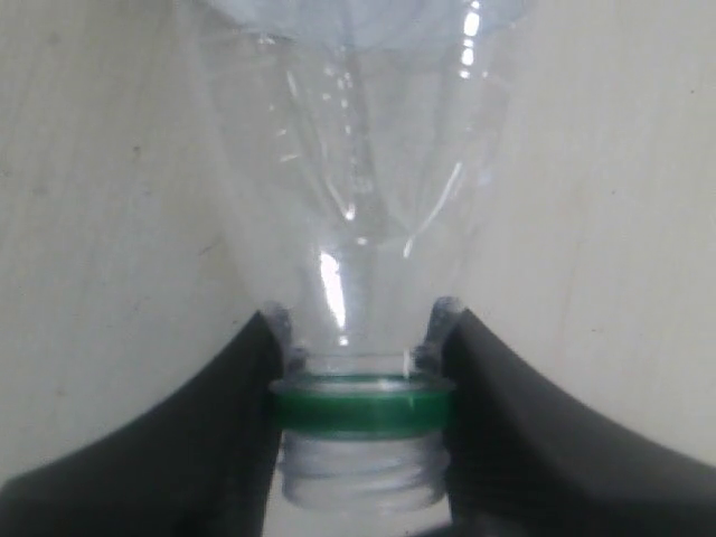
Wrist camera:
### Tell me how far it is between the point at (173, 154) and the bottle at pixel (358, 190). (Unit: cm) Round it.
5cm

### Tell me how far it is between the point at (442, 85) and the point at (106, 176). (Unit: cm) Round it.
8cm

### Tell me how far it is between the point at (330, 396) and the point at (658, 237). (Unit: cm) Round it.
10cm

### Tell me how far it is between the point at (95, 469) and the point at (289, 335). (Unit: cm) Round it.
6cm

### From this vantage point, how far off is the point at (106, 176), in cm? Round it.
13cm

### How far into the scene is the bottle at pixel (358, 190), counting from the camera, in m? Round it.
0.13m

